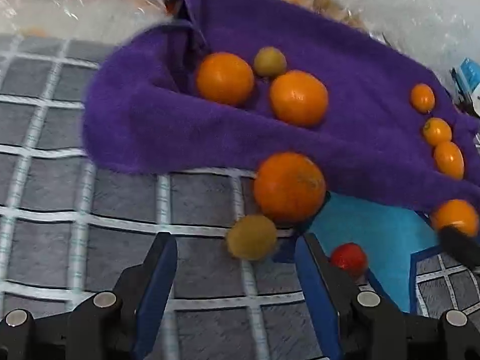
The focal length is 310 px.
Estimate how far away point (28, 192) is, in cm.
13.6
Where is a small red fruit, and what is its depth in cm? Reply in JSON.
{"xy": [348, 258], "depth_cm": 15.9}
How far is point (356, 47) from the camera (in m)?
0.33
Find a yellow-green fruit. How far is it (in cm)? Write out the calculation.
Pixel: (252, 238)
Edge pixels: (228, 250), (275, 226)
Apparent size = sqrt((275 - 228)**2 + (250 - 226)**2) = 53 px
Physical size ~ 2.7 cm
Depth = focal length * physical size / apparent size = 310 * 2.7 / 53 = 15.8 cm
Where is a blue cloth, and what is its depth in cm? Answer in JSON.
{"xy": [382, 240], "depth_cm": 19.5}
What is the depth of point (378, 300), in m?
0.07
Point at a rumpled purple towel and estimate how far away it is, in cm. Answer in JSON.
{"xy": [342, 124], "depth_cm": 24.9}
